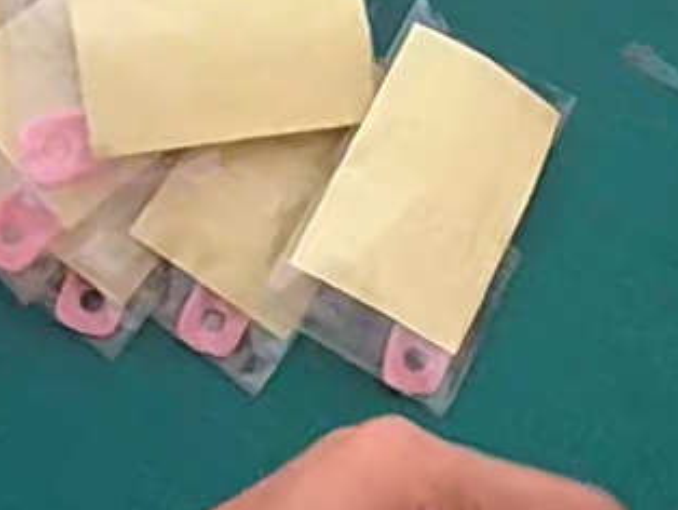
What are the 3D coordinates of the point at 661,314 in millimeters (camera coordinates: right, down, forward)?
(104, 19, 392)

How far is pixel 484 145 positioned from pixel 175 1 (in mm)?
108

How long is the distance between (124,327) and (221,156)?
0.206 feet

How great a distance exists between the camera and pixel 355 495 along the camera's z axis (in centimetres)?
22.5

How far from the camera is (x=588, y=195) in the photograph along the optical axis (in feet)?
1.316

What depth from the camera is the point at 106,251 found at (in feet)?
1.252

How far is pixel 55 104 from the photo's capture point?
0.359 metres

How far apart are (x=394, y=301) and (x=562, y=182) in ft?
0.238

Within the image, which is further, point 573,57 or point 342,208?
point 573,57

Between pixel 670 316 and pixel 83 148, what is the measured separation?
0.192m

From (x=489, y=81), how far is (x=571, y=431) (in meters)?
0.115

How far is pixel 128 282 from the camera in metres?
0.387

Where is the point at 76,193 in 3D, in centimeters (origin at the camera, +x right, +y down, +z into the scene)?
(-7.9, -1.9, 36.7)

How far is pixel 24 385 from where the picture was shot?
1.291 feet

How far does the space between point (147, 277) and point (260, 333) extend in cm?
4.0

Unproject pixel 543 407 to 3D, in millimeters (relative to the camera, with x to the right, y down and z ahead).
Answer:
(64, 47, 381)

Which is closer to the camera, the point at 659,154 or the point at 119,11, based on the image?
the point at 119,11

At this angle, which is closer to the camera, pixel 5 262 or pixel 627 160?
pixel 5 262

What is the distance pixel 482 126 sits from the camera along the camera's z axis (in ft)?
1.289

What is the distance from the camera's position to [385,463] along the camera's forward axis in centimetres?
22.7

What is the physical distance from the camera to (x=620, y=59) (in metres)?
0.422
